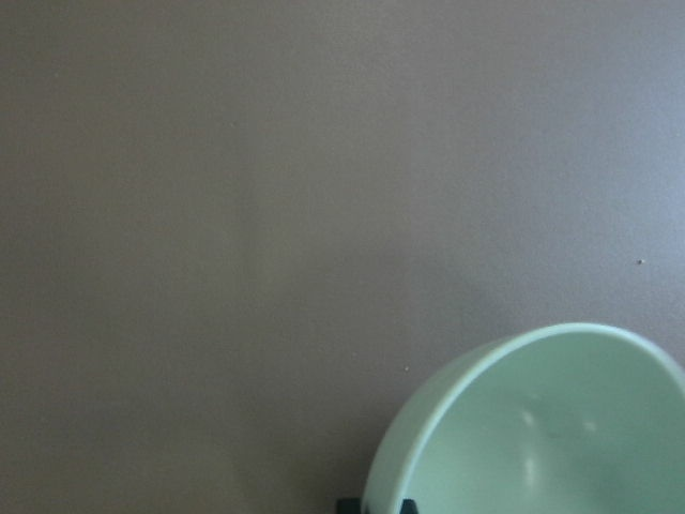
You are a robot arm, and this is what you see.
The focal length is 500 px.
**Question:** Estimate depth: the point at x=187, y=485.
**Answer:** 18.5 centimetres.

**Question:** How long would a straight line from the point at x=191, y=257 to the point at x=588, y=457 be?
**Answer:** 17.9 centimetres.

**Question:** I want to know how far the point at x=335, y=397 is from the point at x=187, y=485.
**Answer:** 6.4 centimetres.

